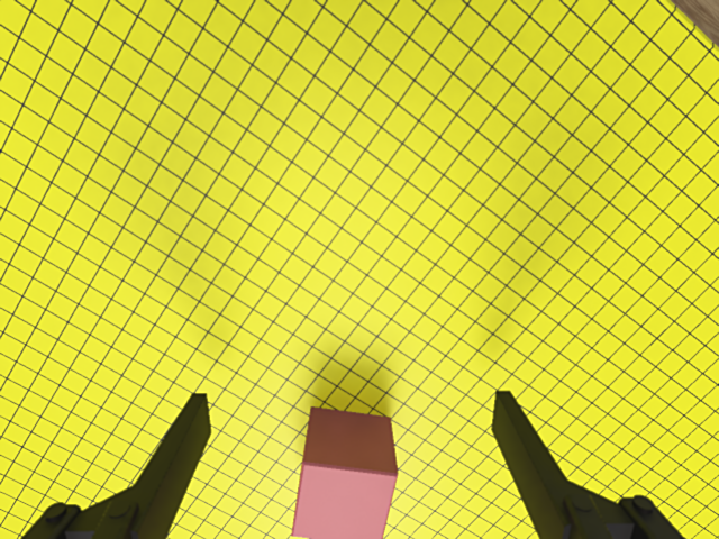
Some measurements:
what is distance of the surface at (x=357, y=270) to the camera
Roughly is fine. 7 inches
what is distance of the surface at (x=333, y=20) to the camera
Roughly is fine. 6 inches
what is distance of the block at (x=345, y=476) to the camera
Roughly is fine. 6 inches
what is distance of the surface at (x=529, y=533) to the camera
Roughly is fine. 8 inches
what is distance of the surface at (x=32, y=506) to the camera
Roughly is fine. 8 inches
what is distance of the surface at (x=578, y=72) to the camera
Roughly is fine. 6 inches
